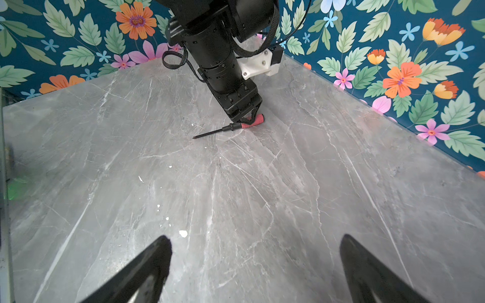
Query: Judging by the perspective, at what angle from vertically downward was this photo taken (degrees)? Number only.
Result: 35
